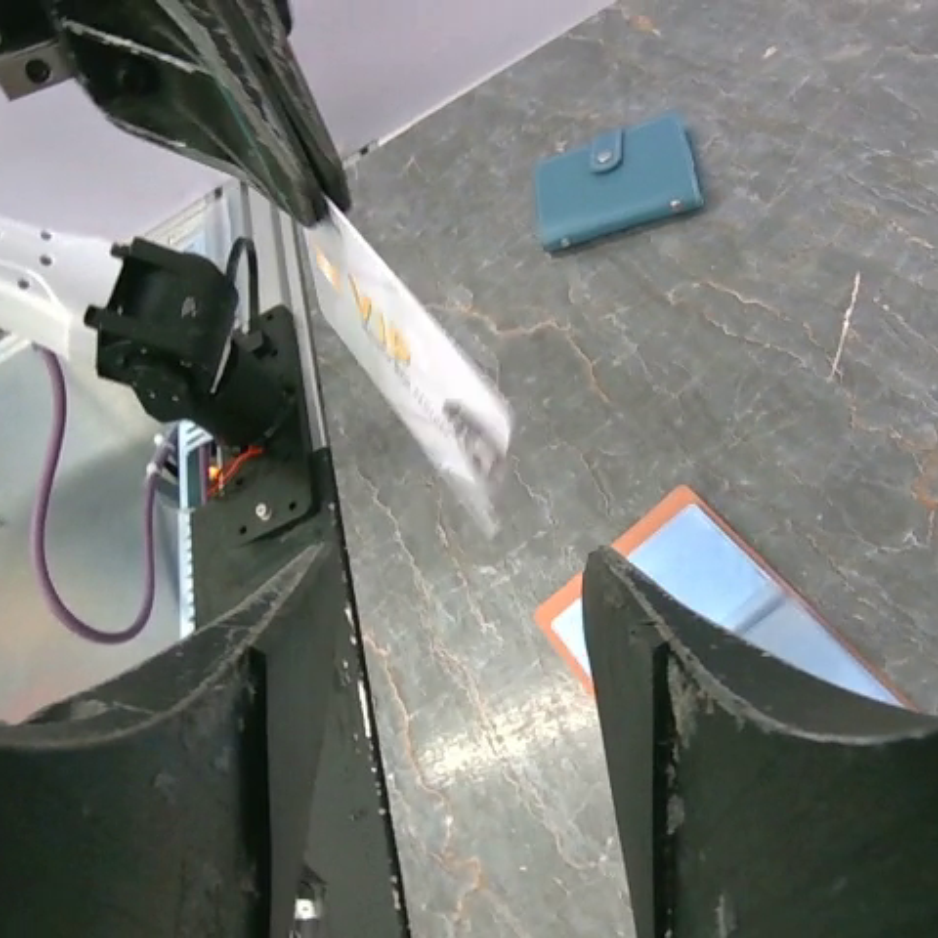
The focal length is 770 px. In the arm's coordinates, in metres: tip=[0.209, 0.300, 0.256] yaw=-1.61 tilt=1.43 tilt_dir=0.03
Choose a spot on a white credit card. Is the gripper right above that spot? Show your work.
White credit card: pixel (448, 405)
Where the gripper would land: (677, 759)
Error right in the picture ≈ -0.004 m
Error up in the picture ≈ 0.040 m
Picture right, in the arm's axes = (cos(yaw), sin(yaw)) = (cos(-1.61), sin(-1.61)) = (-0.039, -0.999)
Picture up, in the arm's axes = (-sin(yaw), cos(yaw)) = (0.999, -0.039)
Move = error right × picture right + error up × picture up = -0.004 × (-0.039, -0.999) + 0.040 × (0.999, -0.039) = (0.040, 0.002) m
Goal = tip + move = (0.209, 0.300) + (0.040, 0.002) = (0.249, 0.302) m
Length of the move = √(0.040² + 0.002²) = 0.040 m
Lined up (within 0.02 m)? 0.040 ≥ 0.02, so no
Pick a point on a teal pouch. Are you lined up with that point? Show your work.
Teal pouch: pixel (632, 176)
Where the gripper would land: (677, 759)
Error right in the picture ≈ 0.026 m (measured in the arm's xy plane; from this camera angle, the point appears left of the landing spot)
Error up in the picture ≈ 0.349 m
Picture right, in the arm's axes = (cos(yaw), sin(yaw)) = (cos(-1.61), sin(-1.61)) = (-0.039, -0.999)
Picture up, in the arm's axes = (-sin(yaw), cos(yaw)) = (0.999, -0.039)
Move = error right × picture right + error up × picture up = 0.026 × (-0.039, -0.999) + 0.349 × (0.999, -0.039) = (0.348, -0.040) m
Goal = tip + move = (0.209, 0.300) + (0.348, -0.040) = (0.557, 0.260) m
Length of the move = √(0.348² + (-0.040)²) = 0.350 m
Lined up (within 0.02 m)? 0.350 ≥ 0.02, so no
